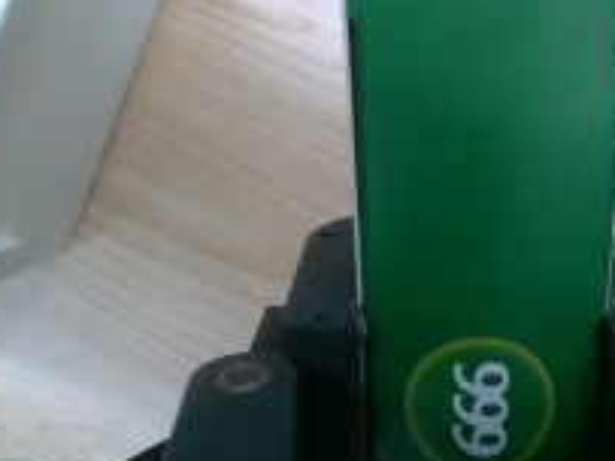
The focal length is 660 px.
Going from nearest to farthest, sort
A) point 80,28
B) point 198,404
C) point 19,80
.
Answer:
point 198,404 < point 19,80 < point 80,28

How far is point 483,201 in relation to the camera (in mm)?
74

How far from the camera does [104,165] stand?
308 mm

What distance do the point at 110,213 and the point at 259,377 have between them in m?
0.25

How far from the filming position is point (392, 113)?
2.87 inches

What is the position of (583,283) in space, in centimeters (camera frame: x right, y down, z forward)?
(3.3, 0.6, 7.4)

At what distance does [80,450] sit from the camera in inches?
12.96

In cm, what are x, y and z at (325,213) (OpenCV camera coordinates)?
(0.9, -0.8, 30.1)

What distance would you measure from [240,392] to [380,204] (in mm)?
26

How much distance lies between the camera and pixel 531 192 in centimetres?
7.3

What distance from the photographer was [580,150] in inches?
2.78

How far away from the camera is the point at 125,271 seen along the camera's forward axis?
314mm

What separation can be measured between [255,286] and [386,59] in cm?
24.4

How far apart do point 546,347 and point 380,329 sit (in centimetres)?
2.0

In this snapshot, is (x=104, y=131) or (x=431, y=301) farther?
(x=104, y=131)

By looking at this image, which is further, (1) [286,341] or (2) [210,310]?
(2) [210,310]

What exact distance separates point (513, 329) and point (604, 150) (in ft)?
0.08

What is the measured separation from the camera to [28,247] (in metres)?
0.27

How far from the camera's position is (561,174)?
72 mm

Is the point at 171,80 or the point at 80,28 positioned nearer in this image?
the point at 80,28

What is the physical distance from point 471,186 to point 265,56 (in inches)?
9.23

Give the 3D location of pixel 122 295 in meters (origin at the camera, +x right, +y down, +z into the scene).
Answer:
(-0.083, 0.030, 0.316)

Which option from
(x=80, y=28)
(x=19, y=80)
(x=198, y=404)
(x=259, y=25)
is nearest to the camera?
(x=198, y=404)
